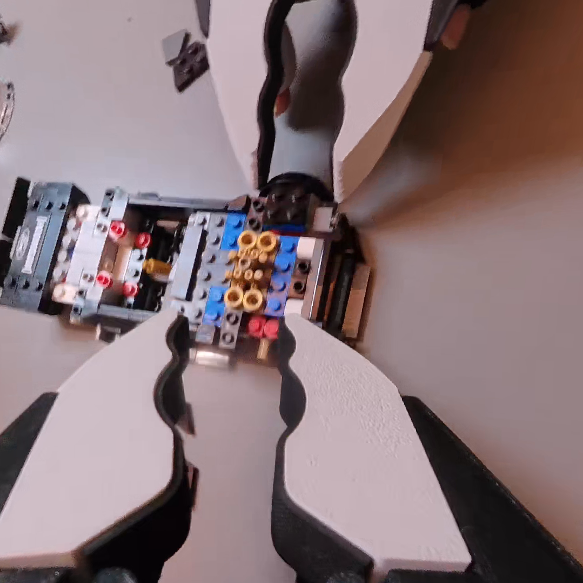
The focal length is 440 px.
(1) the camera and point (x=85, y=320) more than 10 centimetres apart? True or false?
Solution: True.
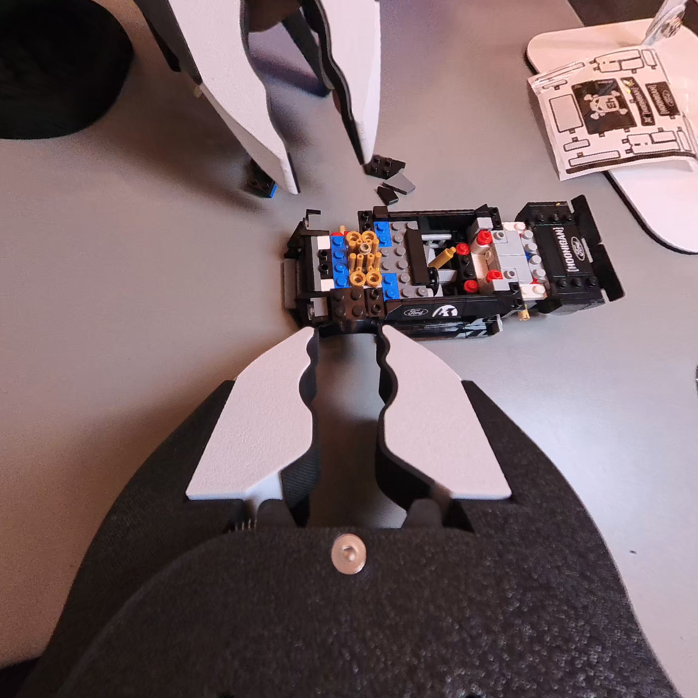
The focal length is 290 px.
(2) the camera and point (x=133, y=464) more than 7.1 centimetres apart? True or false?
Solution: True.
